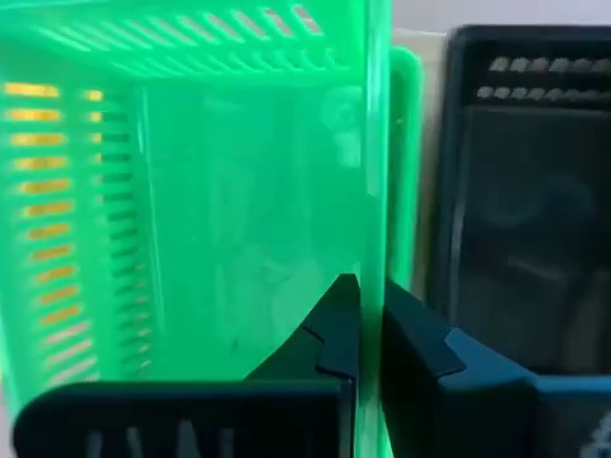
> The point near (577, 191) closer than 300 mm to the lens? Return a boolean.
True
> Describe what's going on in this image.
A close-up, slightly blurry view looks into a bright green plastic basket with slotted sides. A black container with holes near its top edge sits to the right. Dark gripper fingers reach in from the bottom, on either side of the green basket's rim.
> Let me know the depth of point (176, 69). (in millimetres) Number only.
159
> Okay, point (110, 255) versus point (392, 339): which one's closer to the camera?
point (392, 339)
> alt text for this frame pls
Wrist camera view of a bright green slotted plastic basket next to a black one, with dark gripper fingers at the bottom.
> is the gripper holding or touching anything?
Its fingers are on either side of the green basket's rim, and it looks like they're gripping it.
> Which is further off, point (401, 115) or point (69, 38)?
point (401, 115)
